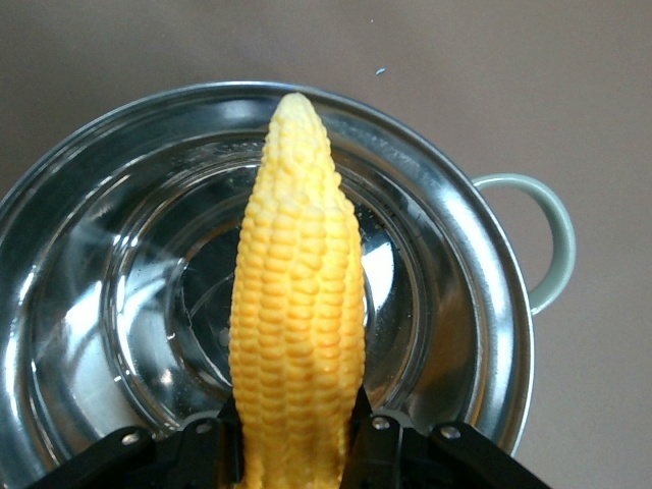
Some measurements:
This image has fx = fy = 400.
What distance separates the spot at (430, 239) from the camera, in mm? Reply in plain English.

Along the camera's viewing axis, the spot at (430, 239) is 171 millimetres out.

What distance separates the spot at (170, 132) from the camera, in mm? Reply in plain English.

Along the camera's viewing axis, the spot at (170, 132) is 162 millimetres out.

What distance separates the spot at (143, 112) from the camera, in mm? Reply in plain English.

Along the camera's viewing axis, the spot at (143, 112) is 153 millimetres out.

What distance separates the spot at (201, 321) from the camera, in mm? Reply in plain English.

Along the camera's viewing axis, the spot at (201, 321) is 237 millimetres out.

What distance separates the spot at (311, 89) from the camera, in mm? Reply in plain English.

Along the camera's viewing axis, the spot at (311, 89) is 146 millimetres out.

What distance separates the spot at (565, 99) from the camera, in mm? Reply in plain English.

Along the camera's viewing axis, the spot at (565, 99) is 300 millimetres out.

Estimate depth: the spot at (126, 456). I need it in mm. Reply in plain English.

The estimated depth of the spot at (126, 456) from the camera is 100 millimetres.

